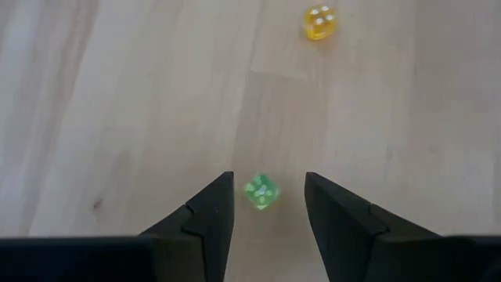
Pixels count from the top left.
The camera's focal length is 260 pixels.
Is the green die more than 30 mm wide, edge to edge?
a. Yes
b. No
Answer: b. No
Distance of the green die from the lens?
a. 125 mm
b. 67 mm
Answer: a. 125 mm
